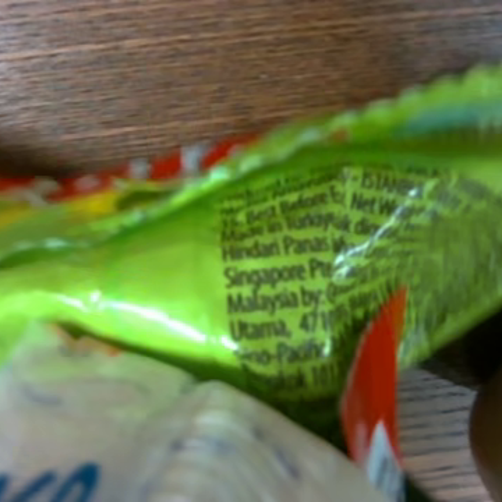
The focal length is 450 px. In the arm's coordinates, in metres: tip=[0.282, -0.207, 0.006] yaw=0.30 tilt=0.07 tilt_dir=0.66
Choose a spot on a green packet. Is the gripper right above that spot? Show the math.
Green packet: at (423, 195)
Going straight down, the gripper lands at: (229, 356)
Error right in the picture ≈ 0.029 m
Error up in the picture ≈ 0.049 m
Picture right, in the arm's axes = (cos(yaw), sin(yaw)) = (cos(0.30), sin(0.30)) = (0.955, 0.296)
Picture up, in the arm's axes = (-sin(yaw), cos(yaw)) = (-0.296, 0.955)
Move = error right · picture right + error up · picture up = 0.029 · (0.955, 0.296) + 0.049 · (-0.296, 0.955) = (0.013, 0.055) m
New position = tip + move = (0.282, -0.207) + (0.013, 0.055) = (0.295, -0.152) m
Length of the move = √(0.013² + 0.055²) = 0.057 m
Lined up (within 0.02 m)? 0.057 ≥ 0.02, so no
